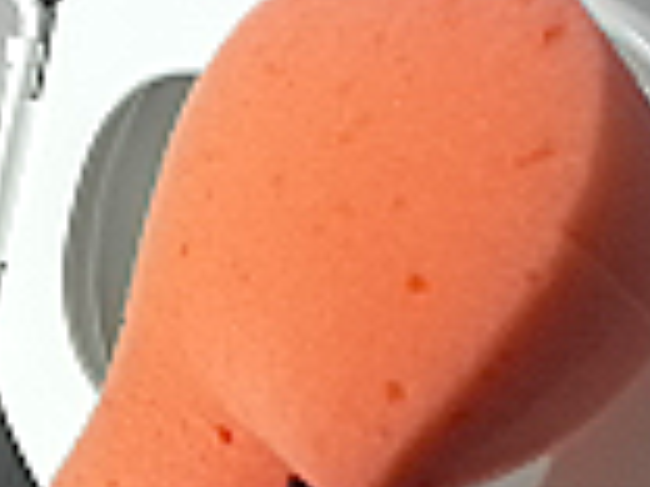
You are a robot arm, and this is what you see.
Q1. how far apart point (x=3, y=365) and point (x=109, y=209)
A) 60.3 cm
B) 29.2 cm
C) 14.1 cm
A1. C) 14.1 cm

Q2. I want to know how far point (x=109, y=209) is from the camera.
A) 87.0 cm
B) 39.8 cm
A2. B) 39.8 cm

Q3. Depth reading at point (x=121, y=240)?
A) 41.3 cm
B) 88.3 cm
A3. A) 41.3 cm

Q4. So which is further, point (x=128, y=65) or point (x=84, y=252)?
A) point (x=84, y=252)
B) point (x=128, y=65)
A4. A) point (x=84, y=252)

Q5. Would you say point (x=171, y=9) sits under 60 cm away from the camera?
A) No
B) Yes
A5. B) Yes

Q6. Compute the depth of point (x=184, y=15) in camera coordinates.
A) 29.7 cm
B) 20.5 cm
A6. A) 29.7 cm

Q7. Report the point-to-point distance between point (x=128, y=65) and point (x=184, y=15).
A) 2.7 cm
B) 5.4 cm
C) 11.1 cm
A7. B) 5.4 cm

Q8. Tell me the distance between the camera and point (x=3, y=365).
A) 37.2 cm
B) 17.9 cm
A8. A) 37.2 cm

